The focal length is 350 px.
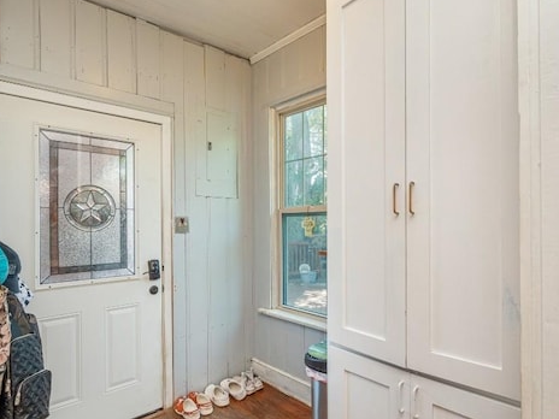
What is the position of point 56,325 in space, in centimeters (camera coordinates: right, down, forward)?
(-135, 70, 202)

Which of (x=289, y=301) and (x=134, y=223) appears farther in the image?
(x=289, y=301)

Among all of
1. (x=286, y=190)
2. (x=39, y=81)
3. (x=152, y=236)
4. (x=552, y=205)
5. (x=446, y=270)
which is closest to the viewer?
(x=552, y=205)

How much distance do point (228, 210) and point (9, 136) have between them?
153cm

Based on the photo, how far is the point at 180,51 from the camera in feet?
8.73

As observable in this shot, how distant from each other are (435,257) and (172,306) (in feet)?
6.51

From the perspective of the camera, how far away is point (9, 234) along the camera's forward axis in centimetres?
189

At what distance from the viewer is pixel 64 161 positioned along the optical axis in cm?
211

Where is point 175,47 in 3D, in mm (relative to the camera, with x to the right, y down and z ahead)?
(-787, -1212, 2635)

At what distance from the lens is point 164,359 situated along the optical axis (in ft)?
8.09

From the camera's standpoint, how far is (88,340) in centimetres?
214

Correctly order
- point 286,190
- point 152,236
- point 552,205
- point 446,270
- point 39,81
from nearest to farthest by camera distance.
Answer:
point 552,205 → point 446,270 → point 39,81 → point 152,236 → point 286,190

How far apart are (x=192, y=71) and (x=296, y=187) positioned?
1219mm

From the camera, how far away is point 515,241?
1.02 meters

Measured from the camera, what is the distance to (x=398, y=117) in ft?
4.25

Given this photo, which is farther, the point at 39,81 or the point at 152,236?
the point at 152,236

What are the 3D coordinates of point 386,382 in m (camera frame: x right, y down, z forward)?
(0.40, 0.66, 1.29)

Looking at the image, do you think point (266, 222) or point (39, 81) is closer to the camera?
point (39, 81)

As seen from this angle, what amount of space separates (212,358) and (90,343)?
0.96 metres

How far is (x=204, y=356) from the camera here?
269 centimetres

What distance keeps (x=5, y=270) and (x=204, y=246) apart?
142 cm

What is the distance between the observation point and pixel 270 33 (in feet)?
8.83

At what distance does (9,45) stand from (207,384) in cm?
261
